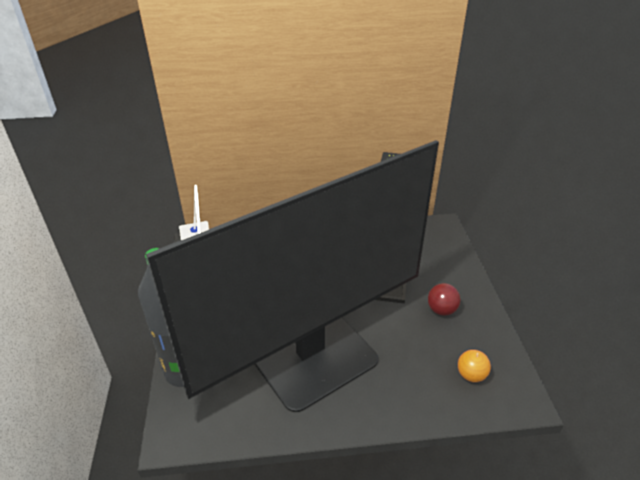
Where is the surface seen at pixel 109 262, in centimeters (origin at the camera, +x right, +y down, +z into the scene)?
(-88.4, 9.4, 222.3)

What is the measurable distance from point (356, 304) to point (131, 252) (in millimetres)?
1499

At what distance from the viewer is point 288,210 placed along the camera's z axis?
2.650 feet

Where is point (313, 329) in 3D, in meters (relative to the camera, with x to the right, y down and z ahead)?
(-0.013, 0.173, 1.021)

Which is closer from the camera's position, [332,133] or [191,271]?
[191,271]

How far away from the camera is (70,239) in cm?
234.1

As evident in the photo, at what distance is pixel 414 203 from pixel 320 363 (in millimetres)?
373

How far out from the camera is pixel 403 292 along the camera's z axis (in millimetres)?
1223

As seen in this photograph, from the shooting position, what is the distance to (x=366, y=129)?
4.937 feet

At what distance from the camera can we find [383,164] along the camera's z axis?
2.885 ft

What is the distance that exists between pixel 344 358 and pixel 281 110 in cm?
71.0

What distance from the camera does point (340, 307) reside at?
1034mm

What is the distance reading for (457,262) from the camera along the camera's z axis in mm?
1318

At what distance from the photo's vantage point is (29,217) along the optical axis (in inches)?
50.22

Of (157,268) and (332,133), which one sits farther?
(332,133)

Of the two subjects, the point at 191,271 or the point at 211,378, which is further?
the point at 211,378

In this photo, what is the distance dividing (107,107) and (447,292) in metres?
2.88
